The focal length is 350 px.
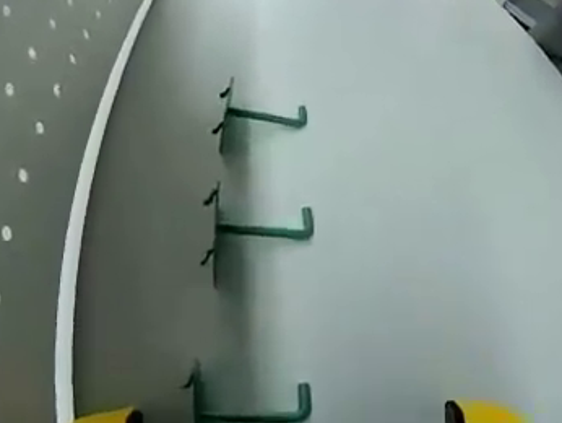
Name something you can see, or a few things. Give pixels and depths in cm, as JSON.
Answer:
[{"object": "white table", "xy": [468, 181], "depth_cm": 15.6}]

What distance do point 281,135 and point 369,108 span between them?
5.2 centimetres

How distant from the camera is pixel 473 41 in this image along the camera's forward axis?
22.0cm

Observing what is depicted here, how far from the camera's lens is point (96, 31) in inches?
6.82

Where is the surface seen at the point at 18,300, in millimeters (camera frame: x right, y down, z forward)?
(-100, 30, 99)

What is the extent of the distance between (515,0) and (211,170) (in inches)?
56.25

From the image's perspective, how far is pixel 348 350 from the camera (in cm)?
12.1

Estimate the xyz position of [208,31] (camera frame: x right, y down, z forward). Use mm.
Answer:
(-53, -134, 226)

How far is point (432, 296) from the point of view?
0.424 feet

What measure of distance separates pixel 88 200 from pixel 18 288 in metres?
0.069

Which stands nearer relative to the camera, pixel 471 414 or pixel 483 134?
pixel 471 414

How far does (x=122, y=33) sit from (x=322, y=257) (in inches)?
8.58

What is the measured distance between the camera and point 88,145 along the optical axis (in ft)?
0.556

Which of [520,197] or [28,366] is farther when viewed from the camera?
[520,197]

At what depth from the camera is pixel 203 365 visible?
0.397 ft

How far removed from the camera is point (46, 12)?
0.117 m

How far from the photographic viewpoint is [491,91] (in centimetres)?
18.9
